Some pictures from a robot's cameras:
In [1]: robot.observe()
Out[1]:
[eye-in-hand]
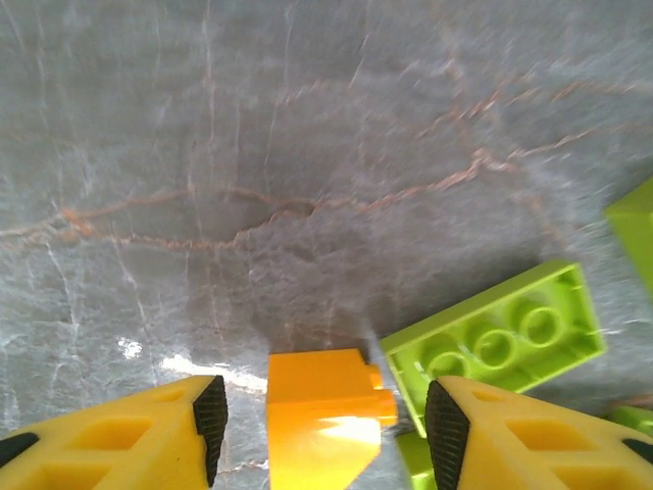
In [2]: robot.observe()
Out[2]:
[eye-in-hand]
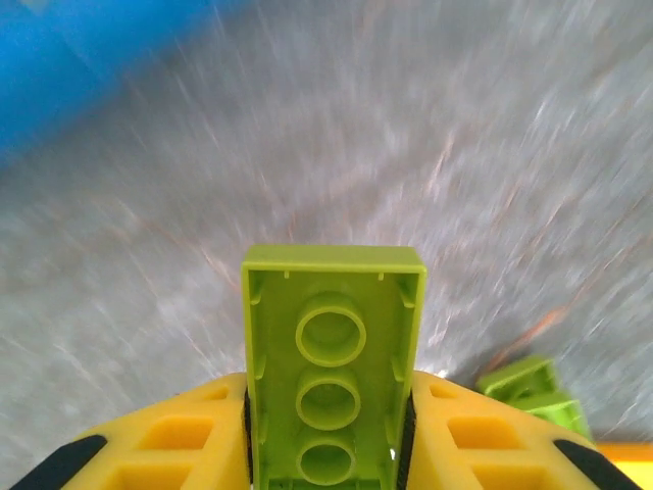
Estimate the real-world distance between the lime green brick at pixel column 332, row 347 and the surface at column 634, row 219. The distance from the lime green brick at pixel column 332, row 347 to the surface at column 634, row 219 is 0.181 m.
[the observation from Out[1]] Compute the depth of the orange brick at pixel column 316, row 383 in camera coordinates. The distance between the camera and the orange brick at pixel column 316, row 383 comes out to 0.107 m.
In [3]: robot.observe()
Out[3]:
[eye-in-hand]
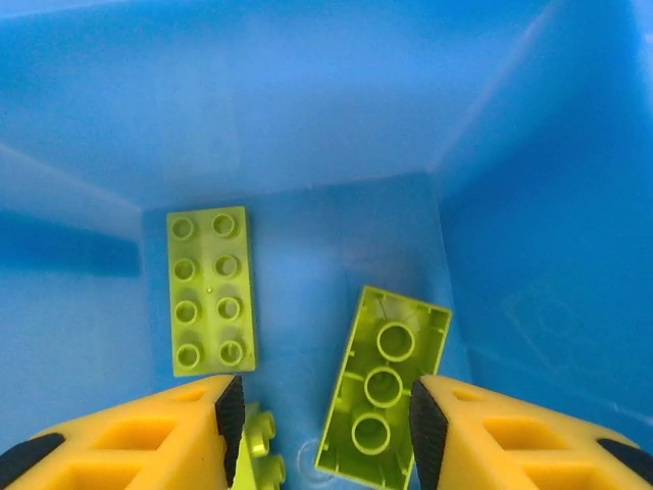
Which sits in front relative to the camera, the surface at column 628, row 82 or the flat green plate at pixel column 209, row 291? Between the surface at column 628, row 82 and the flat green plate at pixel column 209, row 291, the one that comes first in depth is the surface at column 628, row 82.
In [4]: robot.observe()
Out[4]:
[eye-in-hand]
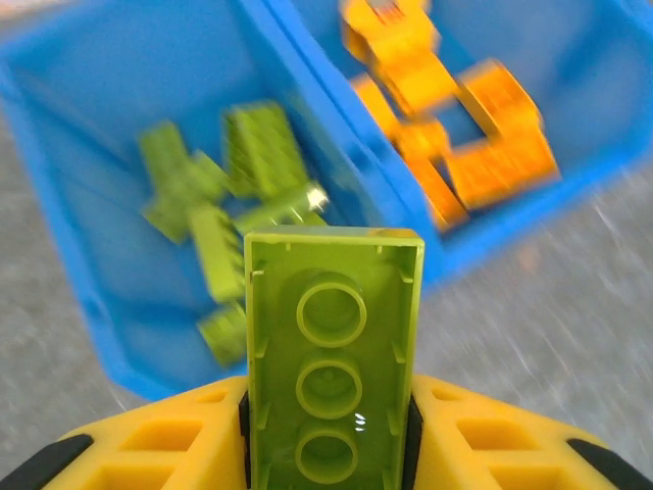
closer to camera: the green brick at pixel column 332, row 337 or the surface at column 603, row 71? When the green brick at pixel column 332, row 337 and the surface at column 603, row 71 are compared by distance to the camera, the closer is the green brick at pixel column 332, row 337.
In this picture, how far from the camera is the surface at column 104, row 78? The estimated depth of the surface at column 104, row 78 from the camera is 0.265 m.
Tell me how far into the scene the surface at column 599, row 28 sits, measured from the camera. The z-distance from the camera to the surface at column 599, row 28 is 0.207 m.
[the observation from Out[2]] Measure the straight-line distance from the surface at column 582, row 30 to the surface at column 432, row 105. The vector from the surface at column 582, row 30 to the surface at column 432, row 105 has a length of 0.076 m.
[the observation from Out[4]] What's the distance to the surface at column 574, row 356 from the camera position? From where the picture was taken, the surface at column 574, row 356 is about 0.261 m away.
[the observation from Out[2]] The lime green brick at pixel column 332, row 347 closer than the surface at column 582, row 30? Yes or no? Yes
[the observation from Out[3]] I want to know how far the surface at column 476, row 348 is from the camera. Measured from the camera, the surface at column 476, row 348 is 0.142 m away.
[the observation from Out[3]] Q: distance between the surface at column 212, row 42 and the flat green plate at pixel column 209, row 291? The direct distance between the surface at column 212, row 42 and the flat green plate at pixel column 209, row 291 works out to 0.101 m.
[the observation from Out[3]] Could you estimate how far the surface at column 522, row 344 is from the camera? The range from the camera to the surface at column 522, row 344 is 0.108 m.
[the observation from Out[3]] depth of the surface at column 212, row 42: Seen from the camera, the surface at column 212, row 42 lies at a depth of 0.073 m.
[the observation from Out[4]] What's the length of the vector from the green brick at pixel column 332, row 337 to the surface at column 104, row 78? The green brick at pixel column 332, row 337 and the surface at column 104, row 78 are 0.271 m apart.
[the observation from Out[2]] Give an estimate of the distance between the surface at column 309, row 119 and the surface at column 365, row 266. Straight-line distance, the surface at column 309, row 119 to the surface at column 365, row 266: 0.114 m.
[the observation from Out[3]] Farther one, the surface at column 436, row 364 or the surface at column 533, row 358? When the surface at column 436, row 364 and the surface at column 533, row 358 are compared by camera distance, the farther is the surface at column 436, row 364.
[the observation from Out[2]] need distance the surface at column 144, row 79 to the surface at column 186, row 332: As the crow flies, the surface at column 144, row 79 to the surface at column 186, row 332 is 0.107 m.
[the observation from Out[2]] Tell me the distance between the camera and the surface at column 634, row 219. From the lens, the surface at column 634, row 219 is about 0.186 m away.
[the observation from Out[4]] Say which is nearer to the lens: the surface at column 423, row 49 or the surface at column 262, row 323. Of the surface at column 423, row 49 and the surface at column 262, row 323, the lower depth value goes to the surface at column 262, row 323.
